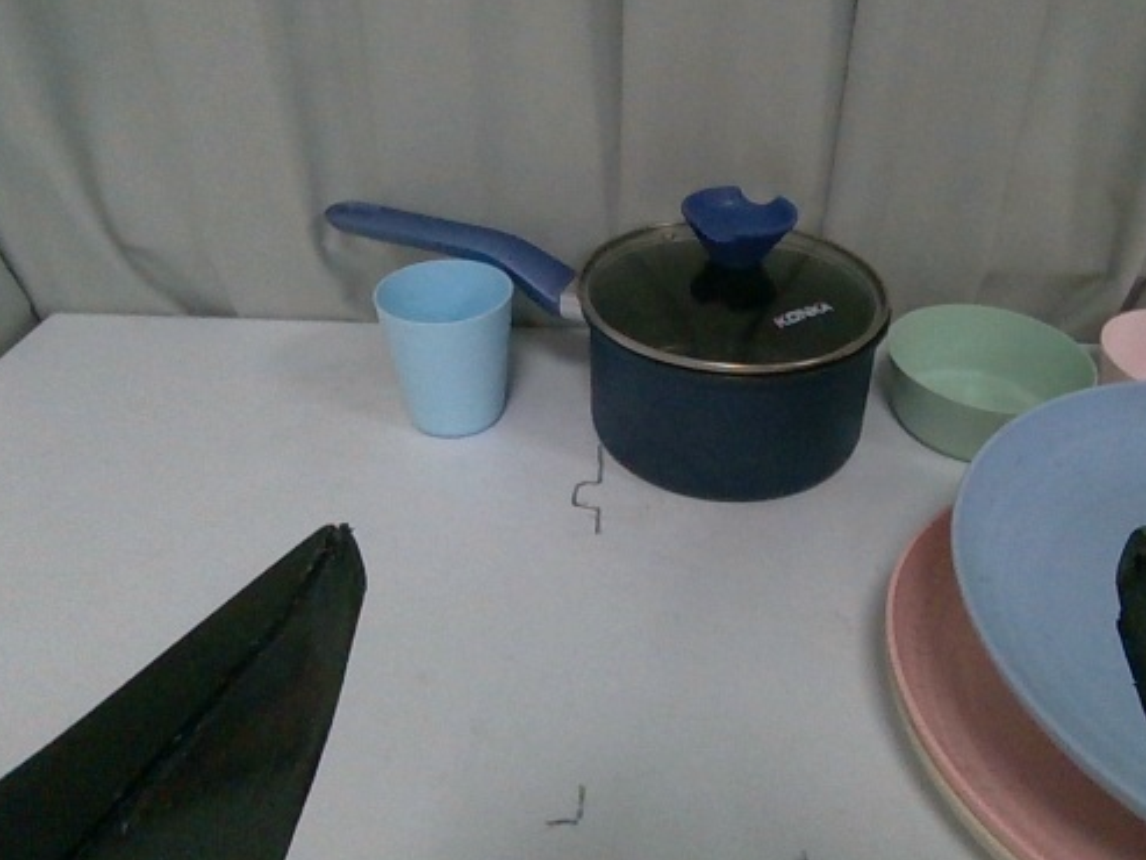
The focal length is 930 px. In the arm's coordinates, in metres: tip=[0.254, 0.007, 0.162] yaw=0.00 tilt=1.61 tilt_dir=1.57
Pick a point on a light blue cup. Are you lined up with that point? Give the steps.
Light blue cup: pixel (447, 389)
Spot straight below the gripper: below the picture
Offset right in the picture ≈ -0.105 m
Offset up in the picture ≈ 0.368 m
Picture right, in the arm's axes = (cos(yaw), sin(yaw)) = (cos(0.00), sin(0.00)) = (1.000, 0.000)
Picture up, in the arm's axes = (-sin(yaw), cos(yaw)) = (0.000, 1.000)
Move = offset right × picture right + offset up × picture up = -0.105 × (1.000, 0.000) + 0.368 × (0.000, 1.000) = (-0.105, 0.368) m
New position = tip + move = (0.254, 0.007) + (-0.105, 0.368) = (0.149, 0.375) m
Length of the move = √((-0.105)² + 0.368²) = 0.383 m
Lined up (within 0.02 m)? 0.383 ≥ 0.02, so no
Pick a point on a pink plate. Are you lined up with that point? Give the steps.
Pink plate: pixel (1047, 823)
Spot straight below the gripper: below the picture
Offset right in the picture ≈ 0.150 m
Offset up in the picture ≈ 0.133 m
Picture right, in the arm's axes = (cos(yaw), sin(yaw)) = (cos(0.00), sin(0.00)) = (1.000, 0.000)
Picture up, in the arm's axes = (-sin(yaw), cos(yaw)) = (0.000, 1.000)
Move = offset right × picture right + offset up × picture up = 0.150 × (1.000, 0.000) + 0.133 × (0.000, 1.000) = (0.150, 0.133) m
New position = tip + move = (0.254, 0.007) + (0.150, 0.133) = (0.404, 0.140) m
Length of the move = √(0.150² + 0.133²) = 0.200 m
Lined up (within 0.02 m)? 0.200 ≥ 0.02, so no
